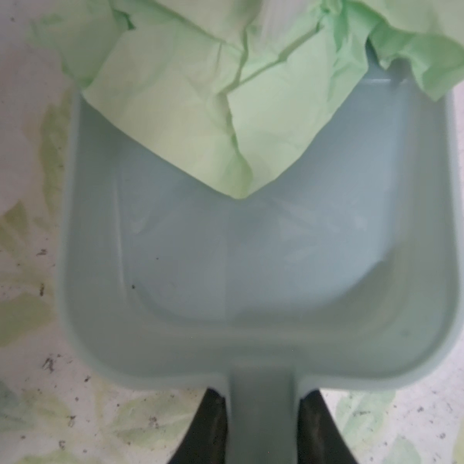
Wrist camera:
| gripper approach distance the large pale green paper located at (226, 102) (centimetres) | 2.5 |
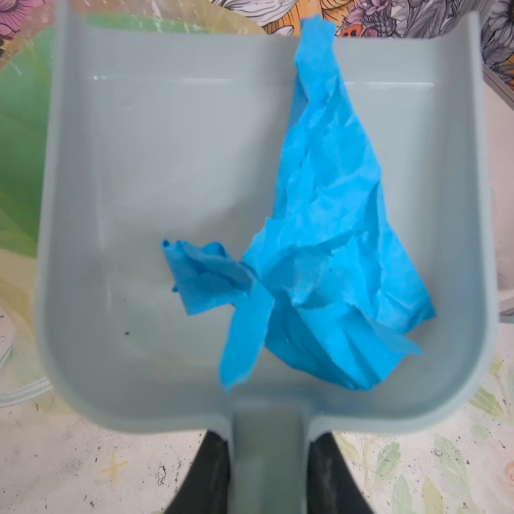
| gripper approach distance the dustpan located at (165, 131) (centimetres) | 4.6 |
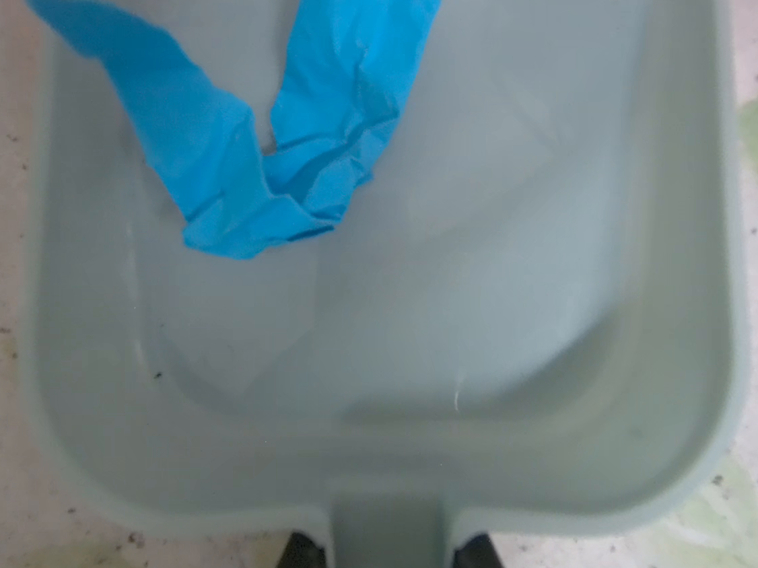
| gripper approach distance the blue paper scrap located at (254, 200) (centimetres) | 1.9 |
